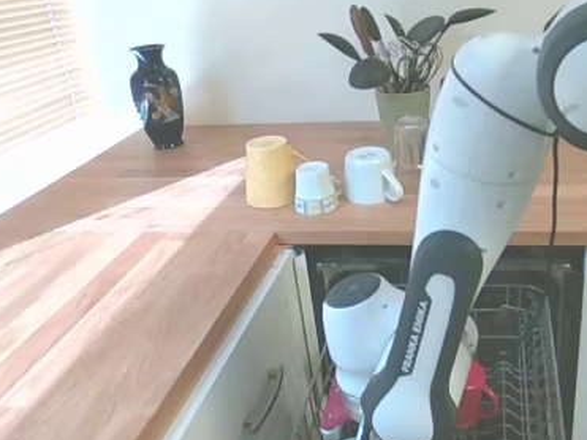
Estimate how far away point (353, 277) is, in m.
0.74
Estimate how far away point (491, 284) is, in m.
0.59
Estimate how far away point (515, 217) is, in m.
0.59
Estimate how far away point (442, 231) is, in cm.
59.3
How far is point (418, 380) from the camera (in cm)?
62.4
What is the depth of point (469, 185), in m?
0.58
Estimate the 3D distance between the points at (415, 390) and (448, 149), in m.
0.24
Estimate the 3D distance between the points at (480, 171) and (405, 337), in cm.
21.9
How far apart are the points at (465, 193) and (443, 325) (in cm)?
12.8
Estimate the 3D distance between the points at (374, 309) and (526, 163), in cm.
24.3
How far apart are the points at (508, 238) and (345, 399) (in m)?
0.32
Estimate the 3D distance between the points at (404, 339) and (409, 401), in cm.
7.6
